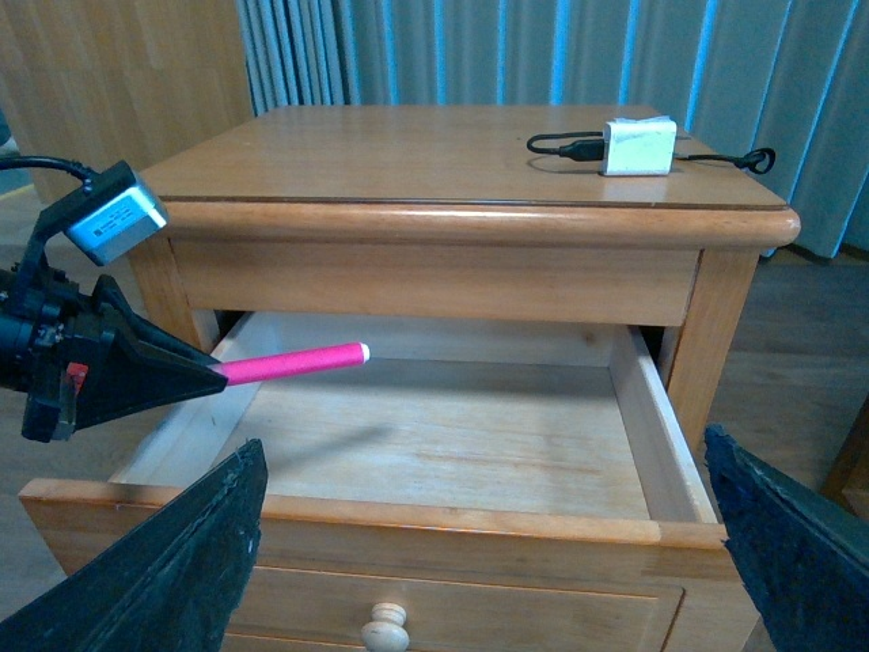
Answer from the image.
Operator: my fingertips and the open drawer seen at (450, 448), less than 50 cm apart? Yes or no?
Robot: yes
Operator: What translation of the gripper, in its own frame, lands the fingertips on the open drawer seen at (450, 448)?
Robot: 0.3 cm right, 23.4 cm down, 26.0 cm forward
